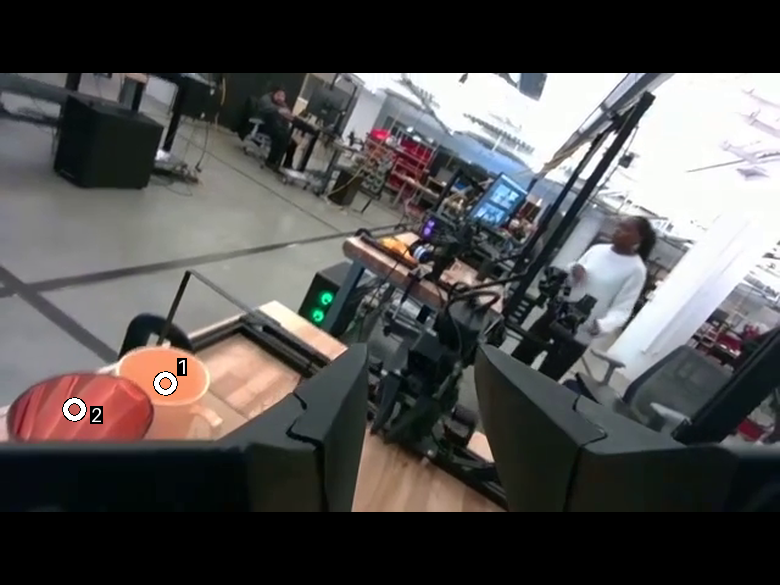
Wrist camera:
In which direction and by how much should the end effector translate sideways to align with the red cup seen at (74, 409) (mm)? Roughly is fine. left: 266
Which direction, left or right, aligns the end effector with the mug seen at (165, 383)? left
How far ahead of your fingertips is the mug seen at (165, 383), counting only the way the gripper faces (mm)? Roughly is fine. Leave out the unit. 267
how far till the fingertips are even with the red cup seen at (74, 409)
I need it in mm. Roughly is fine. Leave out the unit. 166
